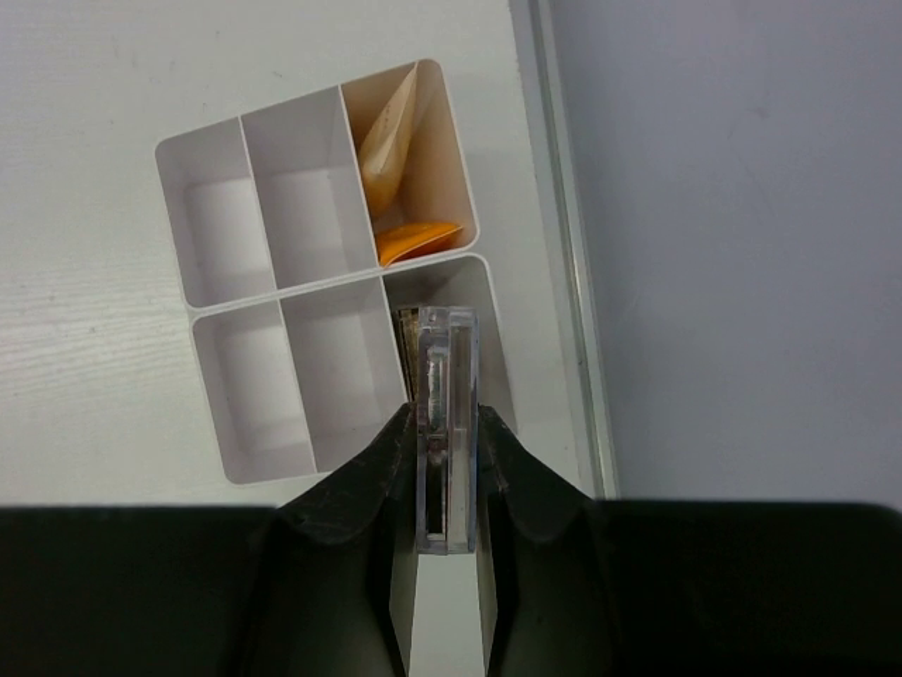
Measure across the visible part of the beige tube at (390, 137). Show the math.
Physical size ≈ 2.1 cm
Opposite edges: (370, 132), (410, 143)
Size in the image = √((410 − 370)² + (143 − 132)²) = 41 px
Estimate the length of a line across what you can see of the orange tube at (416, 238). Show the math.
Physical size ≈ 4.3 cm
Opposite edges: (378, 250), (460, 226)
Size in the image = √((460 − 378)² + (250 − 226)²) = 85 px
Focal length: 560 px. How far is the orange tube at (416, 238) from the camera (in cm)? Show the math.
Distance from the camera = focal length × physical size / size in the image = 560 × 4.3 / 85 = 28.3 cm
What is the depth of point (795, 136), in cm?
29.0
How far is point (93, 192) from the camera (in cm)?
34.0
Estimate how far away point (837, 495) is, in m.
0.297
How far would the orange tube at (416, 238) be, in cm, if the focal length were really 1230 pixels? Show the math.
Distance from the camera = focal length × physical size / size in the image = 1230 × 4.3 / 85 = 62.2 cm
